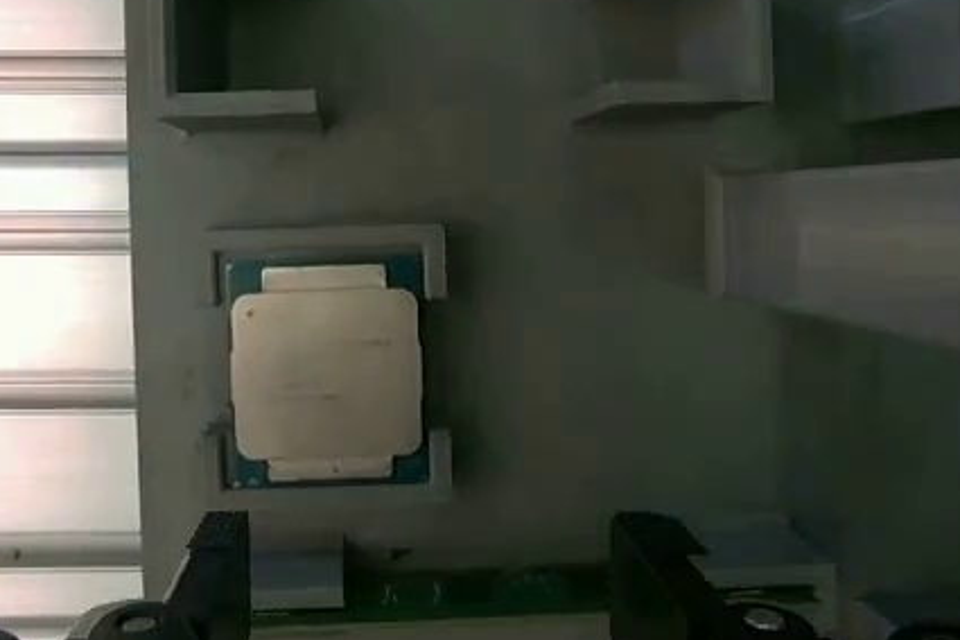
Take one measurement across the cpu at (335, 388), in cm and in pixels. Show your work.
Real size ≈ 5.4 cm
Endpoints: (335, 252), (335, 485)
Apparent size = 485 - 252 = 233 px
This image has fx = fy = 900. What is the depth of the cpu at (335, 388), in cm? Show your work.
Distance from the camera = focal length × real size / apparent size = 900 × 5.4 / 233 = 20.9 cm
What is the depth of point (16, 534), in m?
0.22
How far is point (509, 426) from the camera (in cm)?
21.9
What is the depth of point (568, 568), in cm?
21.8
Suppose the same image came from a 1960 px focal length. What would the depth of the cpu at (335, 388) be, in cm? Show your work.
Distance from the camera = focal length × real size / apparent size = 1960 × 5.4 / 233 = 45.4 cm
